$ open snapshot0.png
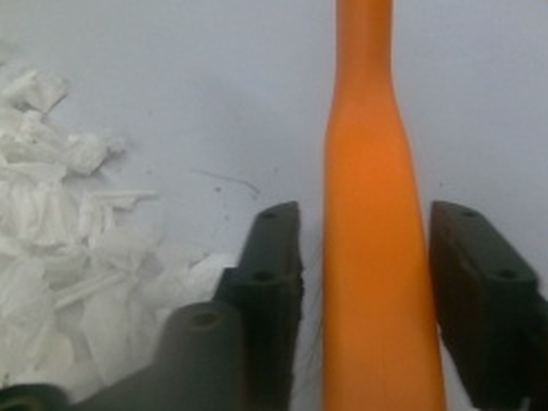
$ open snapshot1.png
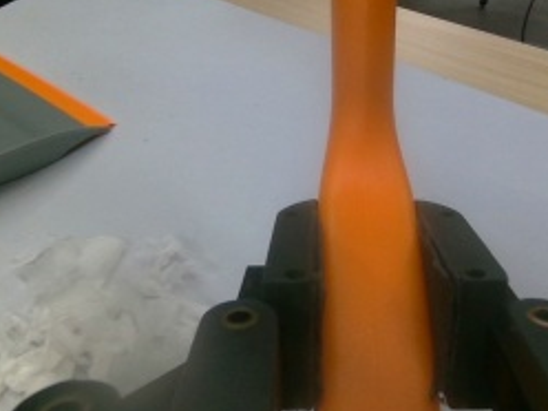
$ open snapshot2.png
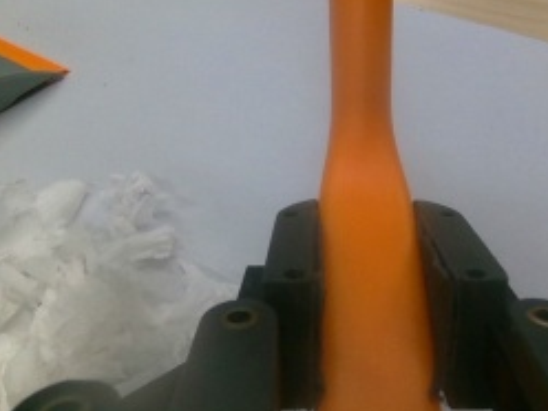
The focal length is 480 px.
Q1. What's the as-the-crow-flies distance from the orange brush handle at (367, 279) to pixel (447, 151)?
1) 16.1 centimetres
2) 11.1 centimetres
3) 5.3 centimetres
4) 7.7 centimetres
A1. 1

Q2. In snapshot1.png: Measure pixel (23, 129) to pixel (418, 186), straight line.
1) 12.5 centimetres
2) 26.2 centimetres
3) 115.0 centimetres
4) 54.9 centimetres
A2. 2

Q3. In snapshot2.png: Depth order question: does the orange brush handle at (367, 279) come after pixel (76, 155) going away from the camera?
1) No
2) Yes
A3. 1

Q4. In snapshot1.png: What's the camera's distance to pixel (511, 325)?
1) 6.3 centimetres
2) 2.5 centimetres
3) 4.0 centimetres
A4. 1

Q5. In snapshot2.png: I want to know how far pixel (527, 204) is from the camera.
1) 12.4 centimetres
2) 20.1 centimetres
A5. 2

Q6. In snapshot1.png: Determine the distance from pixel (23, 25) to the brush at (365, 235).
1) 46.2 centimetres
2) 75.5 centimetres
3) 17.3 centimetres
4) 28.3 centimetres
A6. 1

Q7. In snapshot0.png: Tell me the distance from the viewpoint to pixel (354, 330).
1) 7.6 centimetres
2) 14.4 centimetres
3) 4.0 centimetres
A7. 1

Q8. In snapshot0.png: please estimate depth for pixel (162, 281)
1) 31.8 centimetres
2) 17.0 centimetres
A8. 2

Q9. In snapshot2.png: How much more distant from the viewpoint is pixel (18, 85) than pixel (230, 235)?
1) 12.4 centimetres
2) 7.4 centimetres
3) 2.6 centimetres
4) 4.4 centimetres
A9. 2

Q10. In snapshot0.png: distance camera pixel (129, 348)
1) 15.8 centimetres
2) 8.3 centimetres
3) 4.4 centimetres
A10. 1

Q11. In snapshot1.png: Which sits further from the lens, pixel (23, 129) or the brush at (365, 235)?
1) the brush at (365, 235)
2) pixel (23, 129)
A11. 2

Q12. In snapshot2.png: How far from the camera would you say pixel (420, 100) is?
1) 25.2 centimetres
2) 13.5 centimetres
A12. 1

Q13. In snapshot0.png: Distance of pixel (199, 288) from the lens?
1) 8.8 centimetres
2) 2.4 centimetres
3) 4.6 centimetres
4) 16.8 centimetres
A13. 4

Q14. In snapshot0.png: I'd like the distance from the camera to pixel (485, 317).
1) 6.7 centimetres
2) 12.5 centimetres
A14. 1

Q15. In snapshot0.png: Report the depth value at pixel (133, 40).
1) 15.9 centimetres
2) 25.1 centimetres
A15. 2

